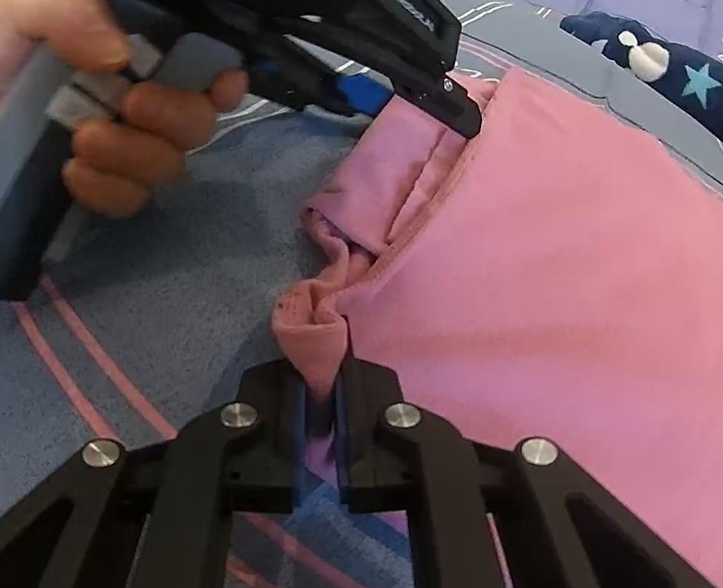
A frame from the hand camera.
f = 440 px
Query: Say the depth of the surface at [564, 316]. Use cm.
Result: Approximately 15.1 cm.
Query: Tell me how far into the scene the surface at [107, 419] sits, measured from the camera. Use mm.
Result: Approximately 111 mm.
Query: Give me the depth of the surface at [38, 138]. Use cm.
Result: Approximately 9.1 cm.
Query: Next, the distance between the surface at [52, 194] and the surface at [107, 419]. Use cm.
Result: Approximately 6.7 cm.
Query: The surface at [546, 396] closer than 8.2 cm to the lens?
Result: Nope.
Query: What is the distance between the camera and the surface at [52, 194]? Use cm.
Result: Approximately 9.8 cm.
